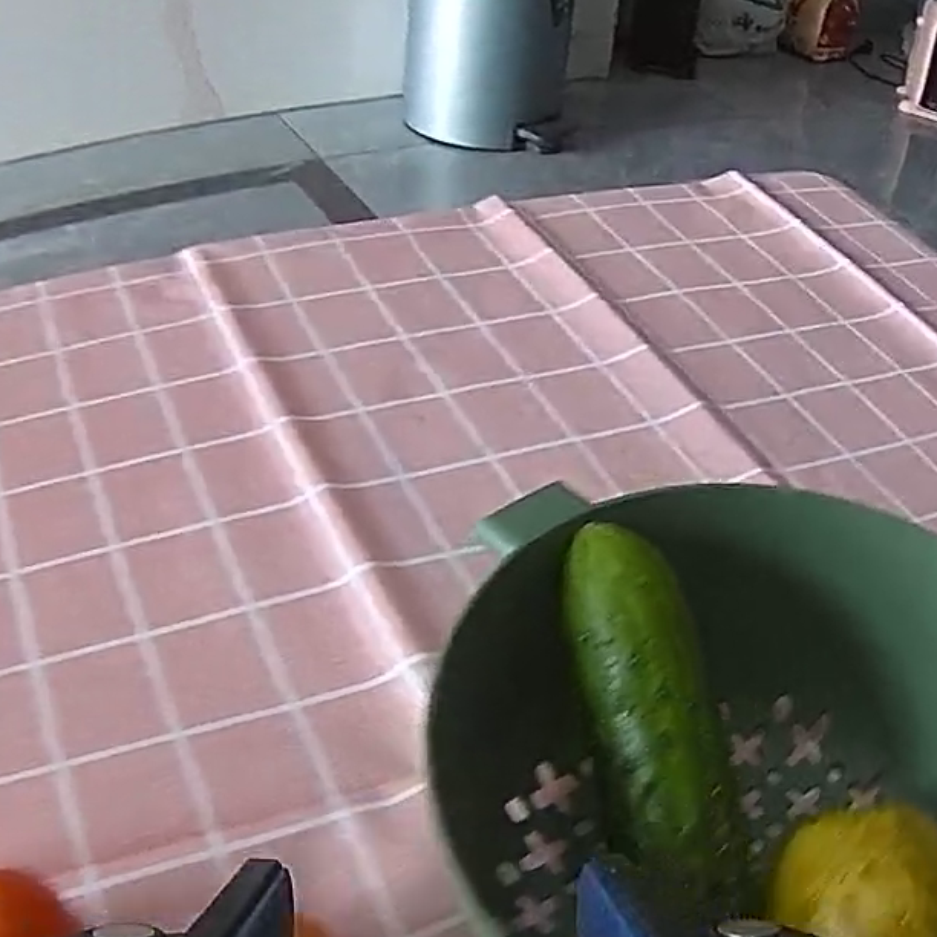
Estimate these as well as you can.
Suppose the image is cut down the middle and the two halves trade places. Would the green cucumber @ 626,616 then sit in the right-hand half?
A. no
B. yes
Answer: A. no
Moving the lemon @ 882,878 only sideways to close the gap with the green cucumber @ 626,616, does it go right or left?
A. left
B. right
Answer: A. left
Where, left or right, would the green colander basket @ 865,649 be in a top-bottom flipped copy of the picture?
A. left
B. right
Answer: B. right
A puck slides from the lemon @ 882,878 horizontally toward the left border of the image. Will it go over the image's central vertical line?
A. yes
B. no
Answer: A. yes
